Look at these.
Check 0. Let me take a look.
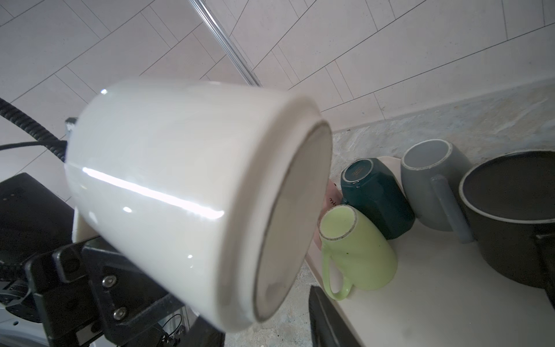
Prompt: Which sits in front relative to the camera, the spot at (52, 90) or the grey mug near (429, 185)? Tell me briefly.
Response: That would be the grey mug near (429, 185).

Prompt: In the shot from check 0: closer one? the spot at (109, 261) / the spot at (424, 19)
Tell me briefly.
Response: Closer: the spot at (109, 261)

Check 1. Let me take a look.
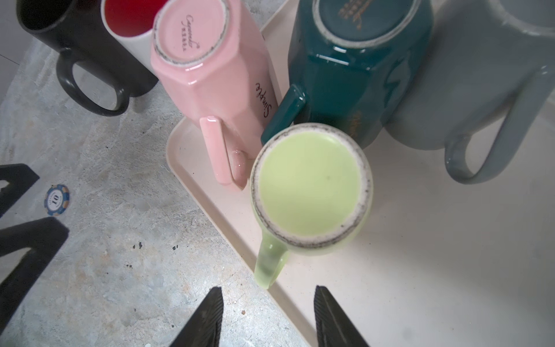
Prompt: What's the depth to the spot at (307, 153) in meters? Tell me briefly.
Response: Estimated at 0.096m.

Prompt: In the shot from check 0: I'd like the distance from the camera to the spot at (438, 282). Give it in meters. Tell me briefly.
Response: Around 0.238m.

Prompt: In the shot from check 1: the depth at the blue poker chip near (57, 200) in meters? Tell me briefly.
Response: I'd estimate 0.267m.

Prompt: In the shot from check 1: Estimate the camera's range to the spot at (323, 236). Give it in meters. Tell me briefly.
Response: About 0.090m.

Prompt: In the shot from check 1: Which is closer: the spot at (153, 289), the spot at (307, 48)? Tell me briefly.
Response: It looks like the spot at (307, 48) is nearer.

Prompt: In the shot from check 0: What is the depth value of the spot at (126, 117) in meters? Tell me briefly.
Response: It's about 0.062m away.

